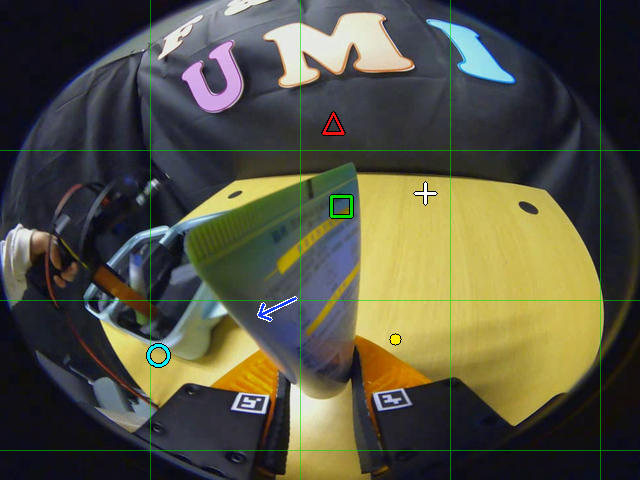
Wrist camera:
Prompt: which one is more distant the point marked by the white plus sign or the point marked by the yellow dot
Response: Measured from the camera, the farther of the point marked by the white plus sign and the point marked by the yellow dot is the point marked by the white plus sign.

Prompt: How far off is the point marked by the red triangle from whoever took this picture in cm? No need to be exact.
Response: Looking through the camera, the point marked by the red triangle is about 52 centimetres away.

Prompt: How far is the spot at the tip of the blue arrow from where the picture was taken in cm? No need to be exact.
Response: From where the picture was taken, the spot at the tip of the blue arrow is about 5 centimetres away.

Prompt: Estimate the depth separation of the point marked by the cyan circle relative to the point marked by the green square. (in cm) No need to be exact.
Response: The offset in depth of the point marked by the cyan circle relative to the point marked by the green square is 18 centimetres.

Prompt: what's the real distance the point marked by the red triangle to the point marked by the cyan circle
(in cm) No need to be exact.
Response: The real-world distance between the point marked by the red triangle and the point marked by the cyan circle is approximately 75 centimetres.

